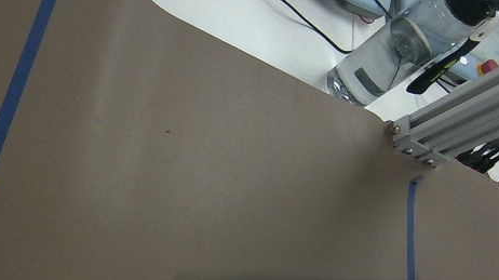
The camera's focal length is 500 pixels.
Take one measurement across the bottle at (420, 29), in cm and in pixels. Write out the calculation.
Real span ≈ 6.6 cm
Opposite edges: (405, 9), (440, 54)
Span in pixels = √((440 − 405)² + (54 − 9)²) = 57 px
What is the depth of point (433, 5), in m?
0.54
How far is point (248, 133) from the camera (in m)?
0.46
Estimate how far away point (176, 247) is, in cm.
38.5
